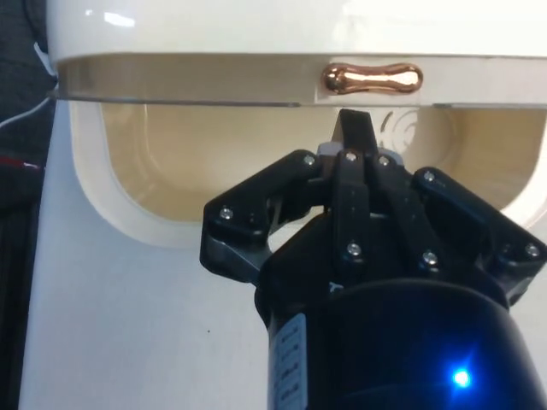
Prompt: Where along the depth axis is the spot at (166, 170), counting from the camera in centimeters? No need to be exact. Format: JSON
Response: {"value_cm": 51}

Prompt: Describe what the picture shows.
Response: A black robotic gripper with a glowing blue light reaches over a cream-coloured compartment in a white surface, below a glossy white panel with a shiny copper-coloured handle.

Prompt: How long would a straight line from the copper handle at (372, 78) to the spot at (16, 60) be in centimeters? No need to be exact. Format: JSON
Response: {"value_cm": 127}

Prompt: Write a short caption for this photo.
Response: Robot gripper over a cream-coloured container

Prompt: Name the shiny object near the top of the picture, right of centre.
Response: A copper-coloured handle

